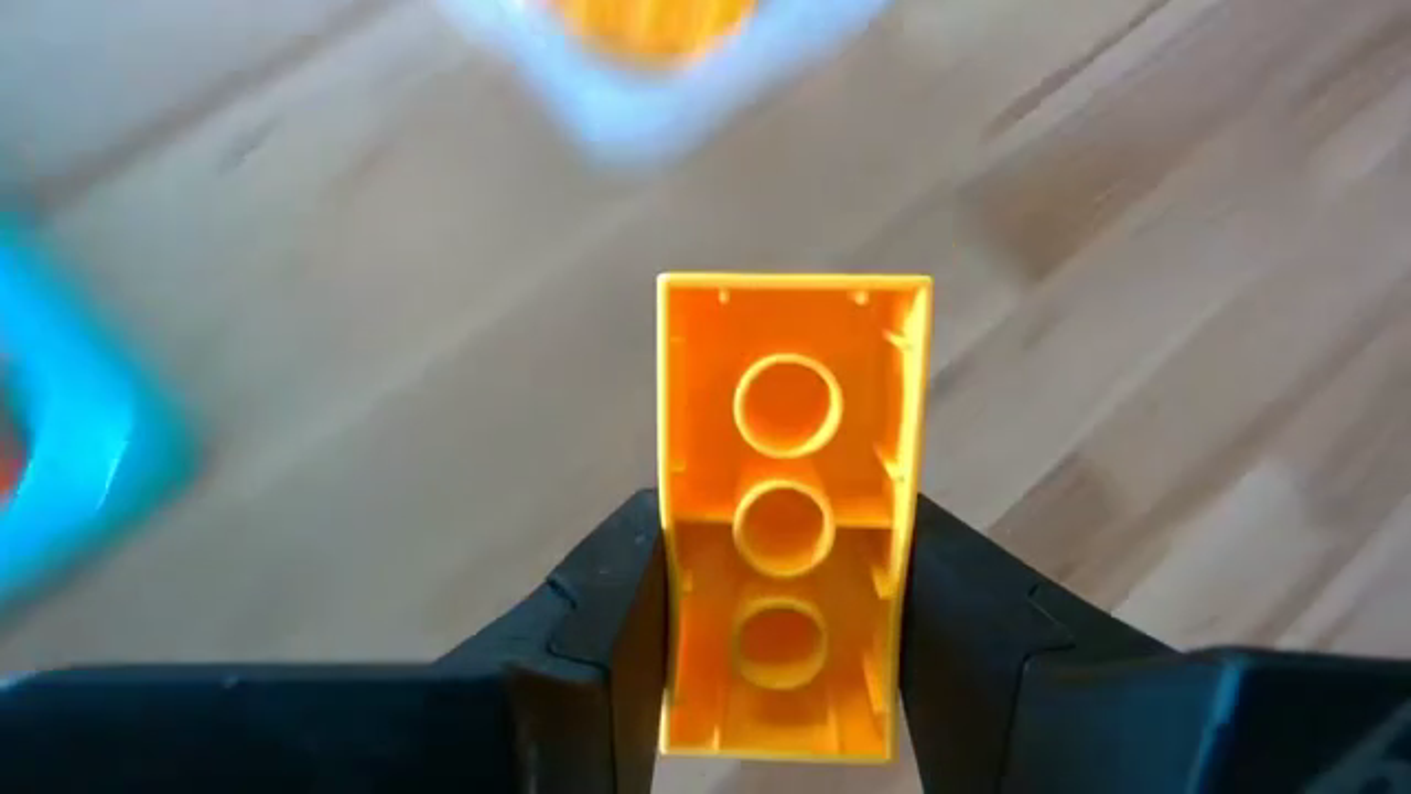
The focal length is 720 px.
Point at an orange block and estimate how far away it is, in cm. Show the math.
Position in the image: (790, 351)
Edge pixels: (661, 515), (911, 518)
Size in the image = √((911 - 661)² + (518 - 515)²) = 250 px
Real size ≈ 3.0 cm
Depth = focal length × real size / size in the image = 720 × 3.0 / 250 = 8.6 cm
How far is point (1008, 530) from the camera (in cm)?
20.7
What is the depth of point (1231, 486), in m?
0.22
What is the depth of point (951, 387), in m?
0.21
